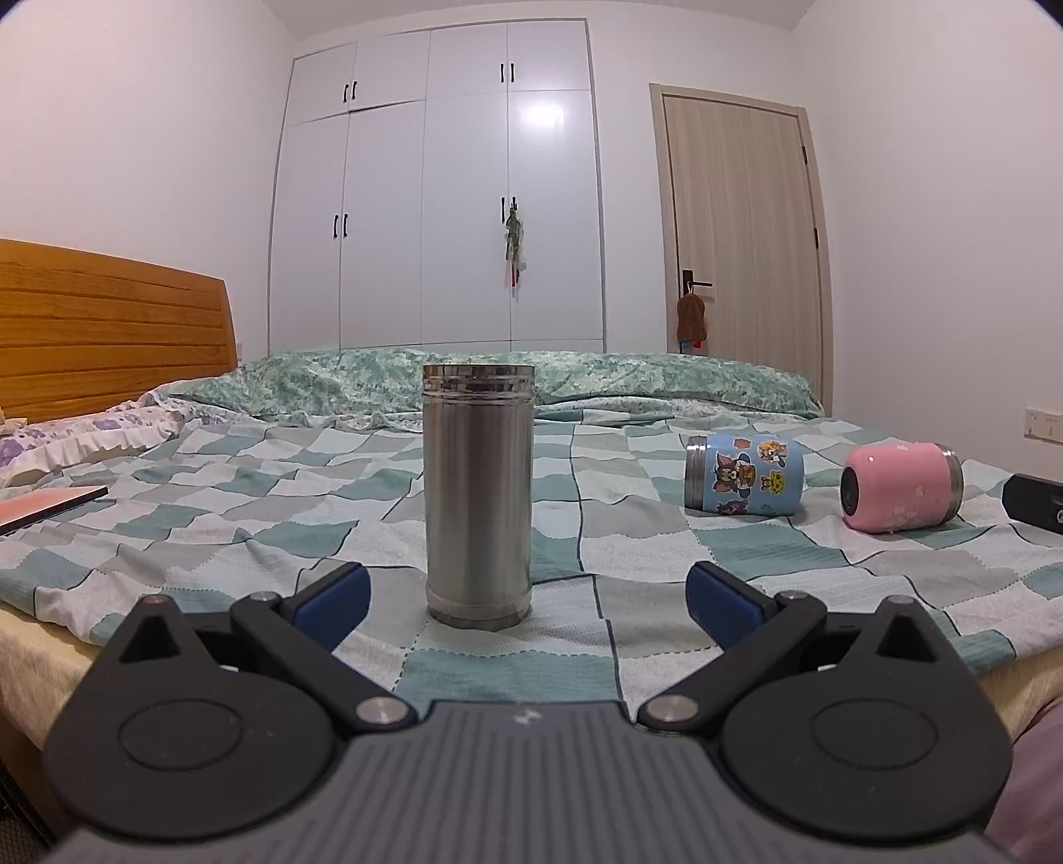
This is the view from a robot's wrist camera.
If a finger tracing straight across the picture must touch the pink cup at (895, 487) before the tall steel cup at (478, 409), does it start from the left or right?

Right

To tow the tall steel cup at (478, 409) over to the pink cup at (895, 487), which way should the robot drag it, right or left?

Right

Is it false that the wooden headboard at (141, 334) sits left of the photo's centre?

No

